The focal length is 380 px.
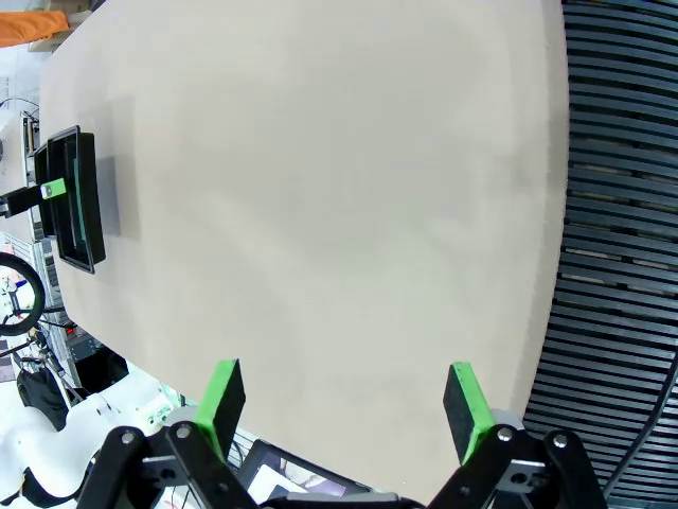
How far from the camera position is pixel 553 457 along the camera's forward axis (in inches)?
3.12

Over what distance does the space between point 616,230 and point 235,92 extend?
0.311m

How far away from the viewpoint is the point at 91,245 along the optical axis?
0.422m

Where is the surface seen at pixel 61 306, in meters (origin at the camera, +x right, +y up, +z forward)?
(-1.332, -0.197, 1.485)

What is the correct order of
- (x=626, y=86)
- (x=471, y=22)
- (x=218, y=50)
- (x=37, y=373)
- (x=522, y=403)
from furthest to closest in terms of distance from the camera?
(x=37, y=373), (x=218, y=50), (x=522, y=403), (x=471, y=22), (x=626, y=86)

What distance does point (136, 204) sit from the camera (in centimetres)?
43.4

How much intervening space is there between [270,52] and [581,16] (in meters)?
0.234

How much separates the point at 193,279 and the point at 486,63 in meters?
0.355

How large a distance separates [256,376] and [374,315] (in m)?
0.172

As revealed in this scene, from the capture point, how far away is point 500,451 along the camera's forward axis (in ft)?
0.280

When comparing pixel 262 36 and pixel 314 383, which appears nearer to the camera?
pixel 262 36

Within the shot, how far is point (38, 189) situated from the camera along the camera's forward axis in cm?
40.8

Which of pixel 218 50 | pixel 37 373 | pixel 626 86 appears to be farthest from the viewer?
pixel 37 373

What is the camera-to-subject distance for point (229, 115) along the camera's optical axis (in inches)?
12.40

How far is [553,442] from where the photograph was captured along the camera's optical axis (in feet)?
0.278

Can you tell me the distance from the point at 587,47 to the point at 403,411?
11.70 inches

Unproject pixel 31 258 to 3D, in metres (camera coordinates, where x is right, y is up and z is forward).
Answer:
(-1.427, 0.037, 1.354)

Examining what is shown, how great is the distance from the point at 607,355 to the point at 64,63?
0.857m

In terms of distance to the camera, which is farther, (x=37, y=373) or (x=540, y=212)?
(x=37, y=373)

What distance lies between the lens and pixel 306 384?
13.83 inches

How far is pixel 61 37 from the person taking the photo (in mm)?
1698

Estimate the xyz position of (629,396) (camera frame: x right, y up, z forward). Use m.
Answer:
(0.187, -0.083, 0.180)

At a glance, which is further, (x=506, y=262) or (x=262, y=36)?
(x=262, y=36)
